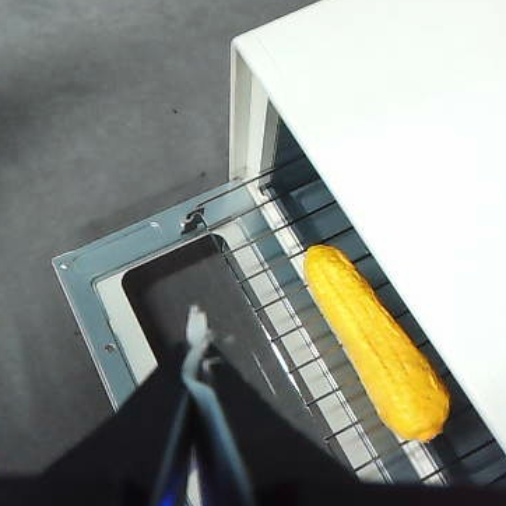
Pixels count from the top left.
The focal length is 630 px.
Along its longest axis, the corn at (407, 394) measures 132 mm.
